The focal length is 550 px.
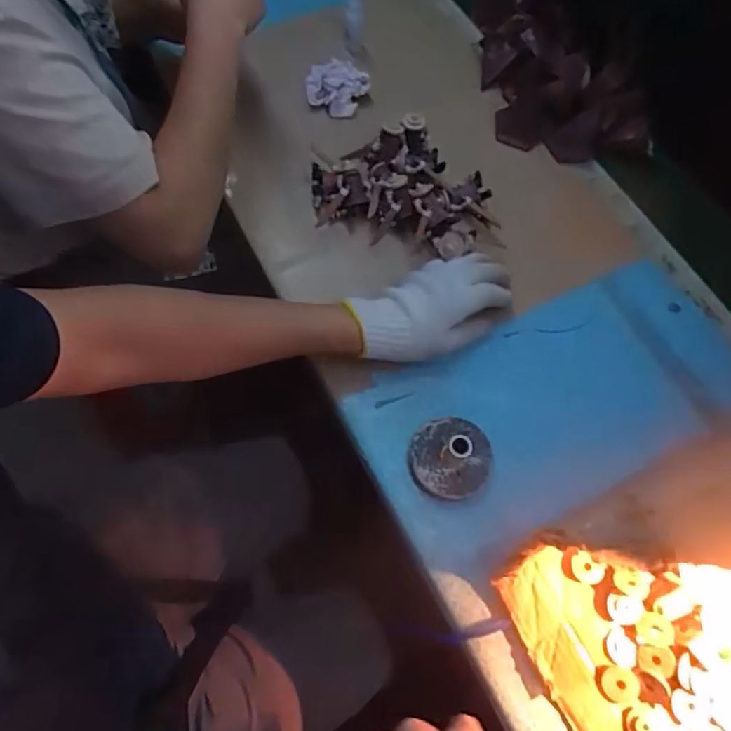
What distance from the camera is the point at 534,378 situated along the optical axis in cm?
58.9

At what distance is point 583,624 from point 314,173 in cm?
53.4

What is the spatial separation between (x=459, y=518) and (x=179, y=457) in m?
0.375

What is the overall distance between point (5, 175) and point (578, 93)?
0.619 m

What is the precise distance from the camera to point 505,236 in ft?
2.048

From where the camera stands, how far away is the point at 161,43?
2.309 feet

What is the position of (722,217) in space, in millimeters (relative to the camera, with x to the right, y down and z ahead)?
(501, -207, 779)

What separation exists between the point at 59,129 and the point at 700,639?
670 mm

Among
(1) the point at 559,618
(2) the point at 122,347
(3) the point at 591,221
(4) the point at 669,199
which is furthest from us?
(4) the point at 669,199

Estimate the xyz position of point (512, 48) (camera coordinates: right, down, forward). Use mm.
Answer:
(191, -411, 720)

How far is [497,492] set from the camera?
539 millimetres

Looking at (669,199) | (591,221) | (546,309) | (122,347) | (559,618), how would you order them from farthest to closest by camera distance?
1. (669,199)
2. (591,221)
3. (546,309)
4. (559,618)
5. (122,347)

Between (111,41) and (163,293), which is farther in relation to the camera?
(111,41)

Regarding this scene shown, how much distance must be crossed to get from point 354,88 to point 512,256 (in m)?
0.296

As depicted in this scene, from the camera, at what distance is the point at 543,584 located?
0.481 metres

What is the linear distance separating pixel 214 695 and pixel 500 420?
40.4cm

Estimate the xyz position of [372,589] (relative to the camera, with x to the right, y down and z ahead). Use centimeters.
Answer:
(0.9, 28.5, 70.3)

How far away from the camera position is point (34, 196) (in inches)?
19.18

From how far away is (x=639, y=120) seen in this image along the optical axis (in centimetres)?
68.2

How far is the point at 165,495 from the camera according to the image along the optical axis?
2.257 feet

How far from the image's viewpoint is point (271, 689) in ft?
1.920

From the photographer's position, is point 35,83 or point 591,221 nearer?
point 35,83
